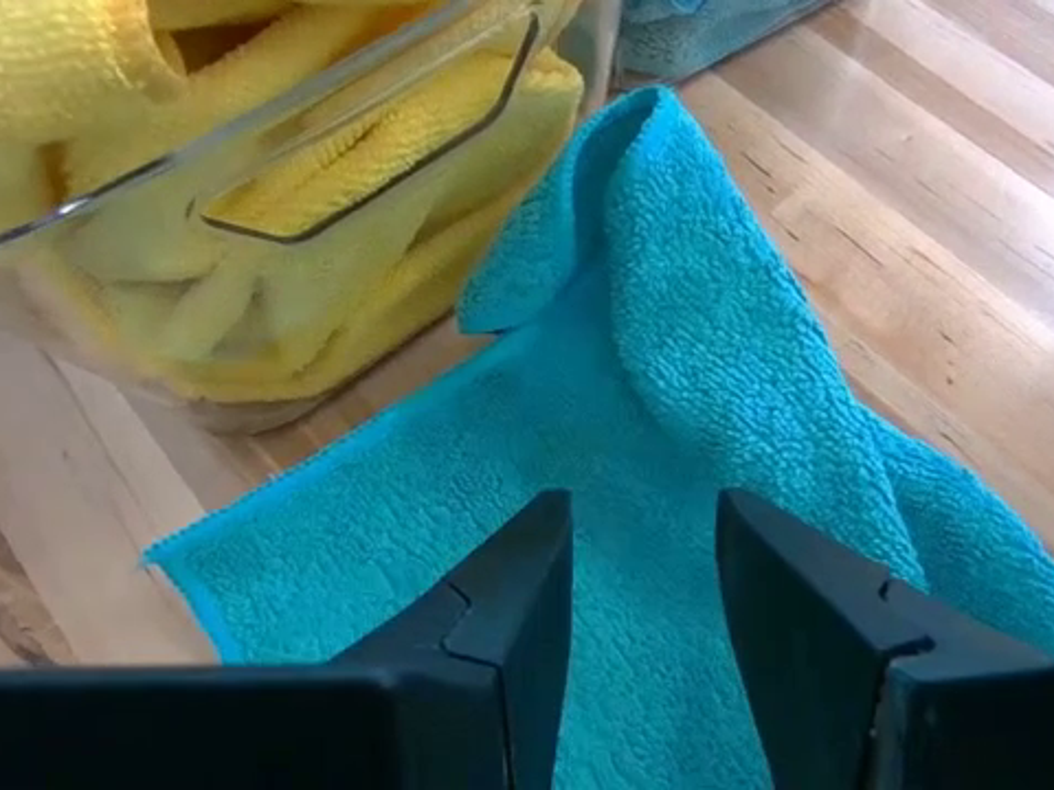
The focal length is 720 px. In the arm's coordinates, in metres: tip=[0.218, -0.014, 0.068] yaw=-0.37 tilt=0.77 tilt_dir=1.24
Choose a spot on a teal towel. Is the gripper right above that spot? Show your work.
Teal towel: pixel (716, 418)
Where the gripper would land: (638, 602)
Offset right in the image ≈ 0.021 m
Offset up in the image ≈ 0.042 m
Image right, in the arm's axes = (cos(yaw), sin(yaw)) = (cos(-0.37), sin(-0.37)) = (0.932, -0.362)
Image up, in the arm's axes = (-sin(yaw), cos(yaw)) = (0.362, 0.932)
Move = offset right × image right + offset up × image up = 0.021 × (0.932, -0.362) + 0.042 × (0.362, 0.932) = (0.035, 0.032) m
Goal = tip + move = (0.218, -0.014) + (0.035, 0.032) = (0.253, 0.018) m
Distance to move = √(0.035² + 0.032²) = 0.047 m
Lined up (within 0.02 m)? 0.047 ≥ 0.02, so no
